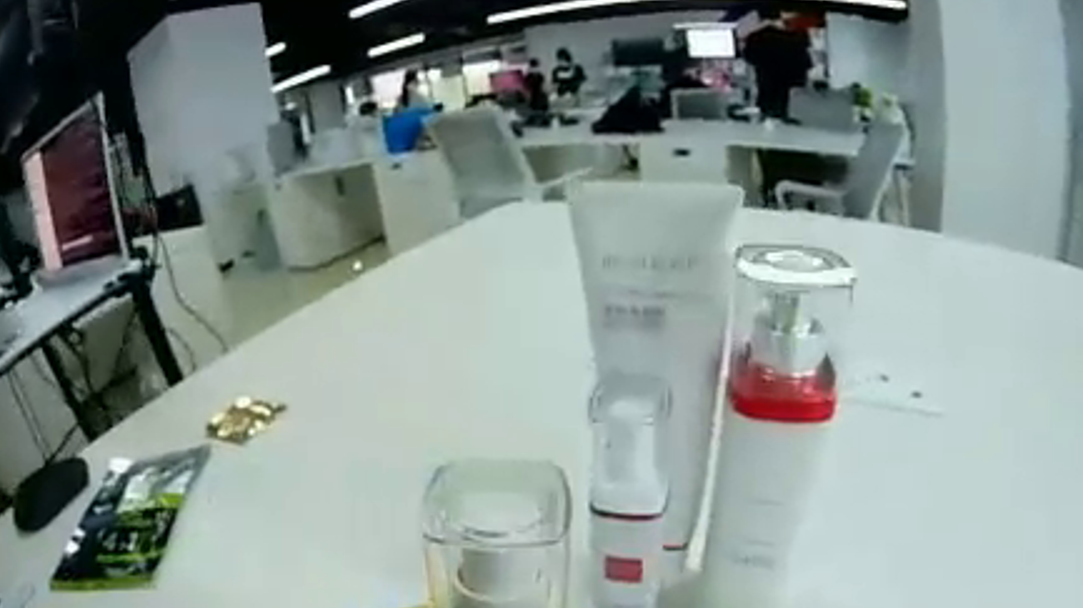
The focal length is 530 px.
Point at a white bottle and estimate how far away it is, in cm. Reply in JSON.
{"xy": [626, 404], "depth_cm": 17.5}
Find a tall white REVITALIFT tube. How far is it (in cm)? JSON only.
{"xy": [654, 236], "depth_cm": 16.0}
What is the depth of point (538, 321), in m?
0.527
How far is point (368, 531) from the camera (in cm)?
30.1
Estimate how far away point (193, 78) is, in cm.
329.6
